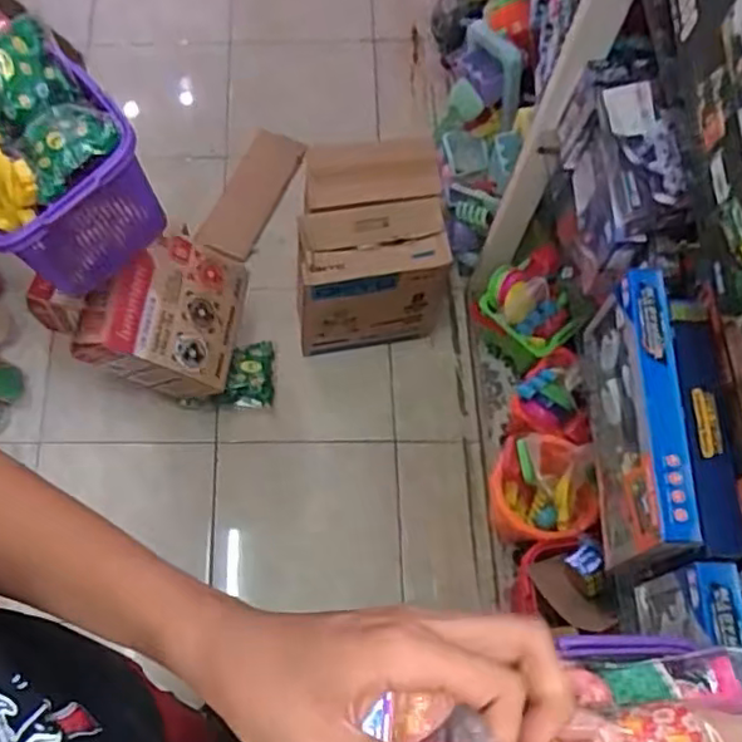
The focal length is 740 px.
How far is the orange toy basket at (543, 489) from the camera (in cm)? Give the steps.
Endpoints: (547, 434), (547, 544)
True span ≈ 19.4 cm
Span in the image = 544 - 434 = 110 px
Depth = focal length · true span / span in the image = 740 · 19.4 / 110 = 130.5 cm
